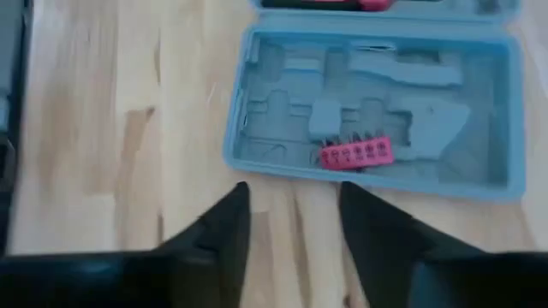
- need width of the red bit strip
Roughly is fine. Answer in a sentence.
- From the image, the width of the red bit strip is estimated at 2 centimetres.
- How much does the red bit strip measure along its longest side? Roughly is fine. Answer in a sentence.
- The longest visible dimension of the red bit strip is 5 centimetres.
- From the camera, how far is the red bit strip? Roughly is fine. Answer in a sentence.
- The range from the camera to the red bit strip is 20 centimetres.
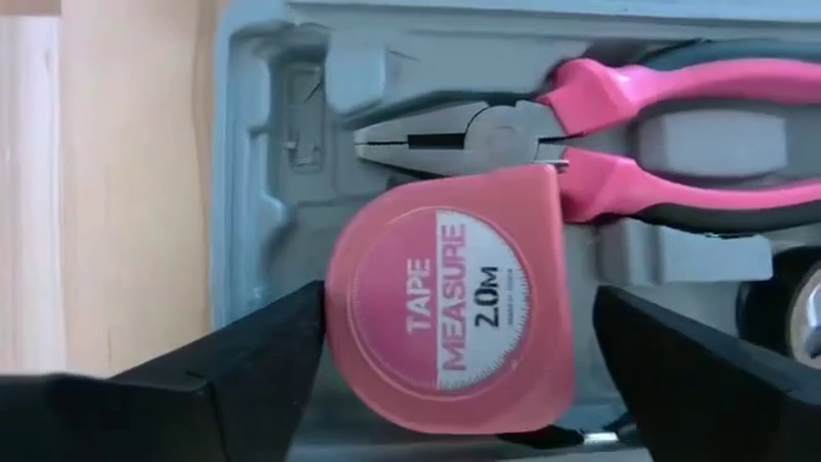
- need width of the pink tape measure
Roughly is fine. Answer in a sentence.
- From the image, the width of the pink tape measure is estimated at 6 centimetres.
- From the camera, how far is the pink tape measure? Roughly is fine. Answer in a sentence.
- The range from the camera to the pink tape measure is 9 centimetres.
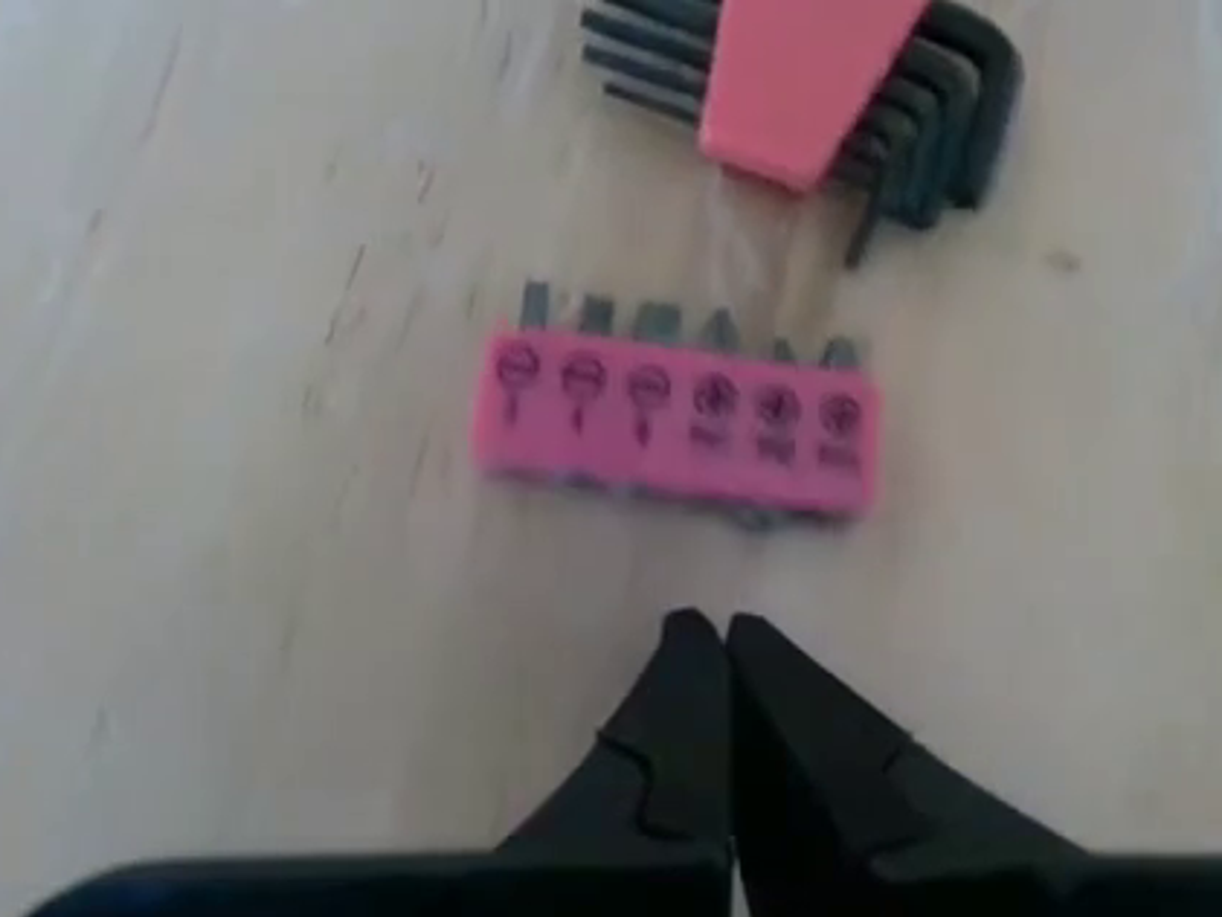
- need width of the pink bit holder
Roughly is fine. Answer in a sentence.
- From the image, the width of the pink bit holder is estimated at 2 centimetres.
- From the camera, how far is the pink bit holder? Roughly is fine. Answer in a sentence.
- The range from the camera to the pink bit holder is 11 centimetres.
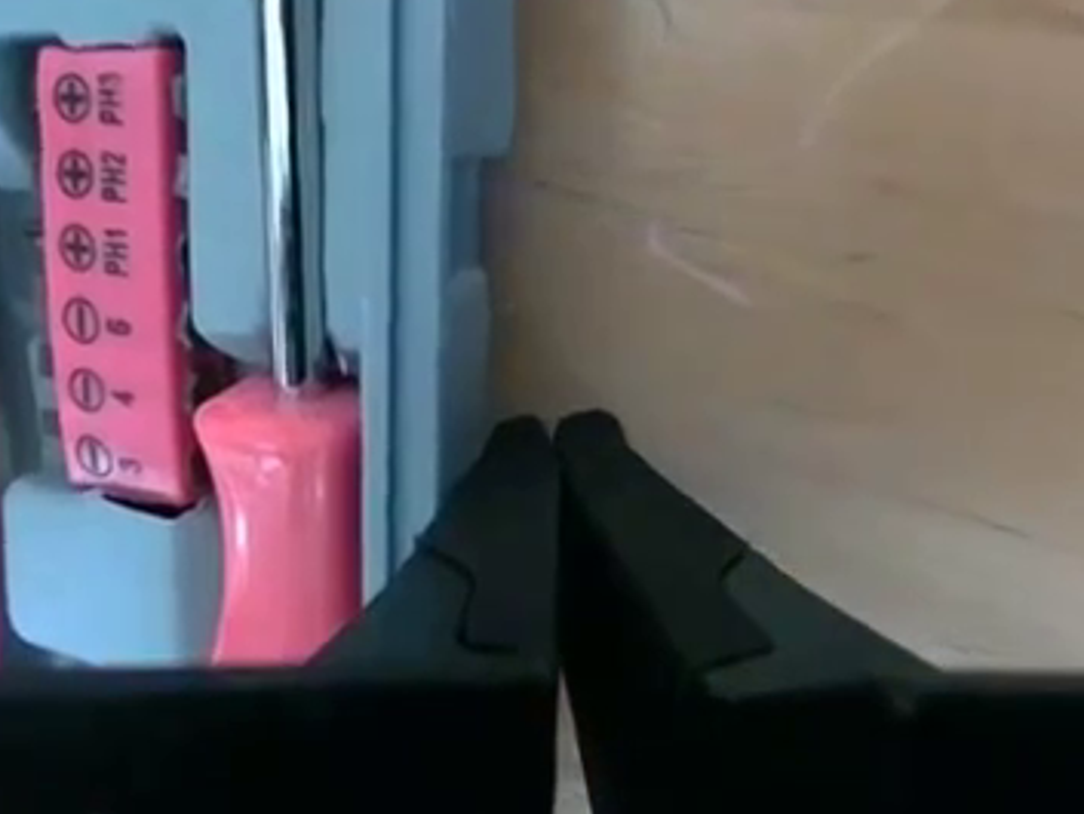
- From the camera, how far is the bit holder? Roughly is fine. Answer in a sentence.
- The range from the camera to the bit holder is 10 centimetres.
